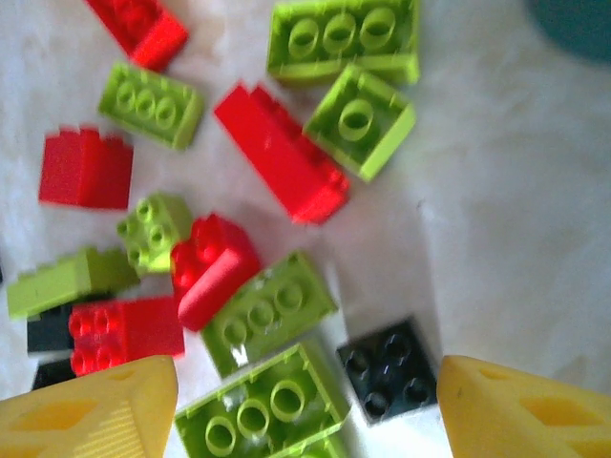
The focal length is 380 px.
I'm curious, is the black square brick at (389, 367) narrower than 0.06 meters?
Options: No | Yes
Yes
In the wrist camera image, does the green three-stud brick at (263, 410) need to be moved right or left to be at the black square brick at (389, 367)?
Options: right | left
right
